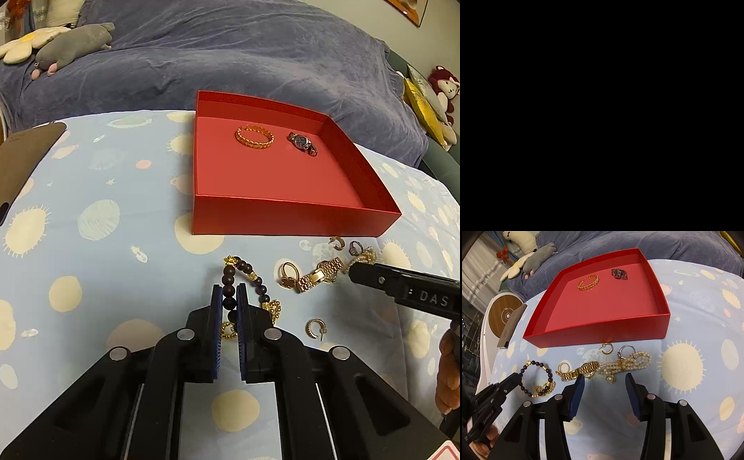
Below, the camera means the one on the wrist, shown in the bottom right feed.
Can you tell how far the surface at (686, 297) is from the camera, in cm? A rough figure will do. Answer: 14 cm.
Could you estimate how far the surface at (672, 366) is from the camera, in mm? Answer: 116 mm.
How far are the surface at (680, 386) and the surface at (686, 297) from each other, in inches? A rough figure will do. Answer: 6 in.
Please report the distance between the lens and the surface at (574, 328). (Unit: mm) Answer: 135 mm.
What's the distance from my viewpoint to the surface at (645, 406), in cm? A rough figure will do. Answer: 7 cm.
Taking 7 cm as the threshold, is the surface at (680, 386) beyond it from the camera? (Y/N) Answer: Y.
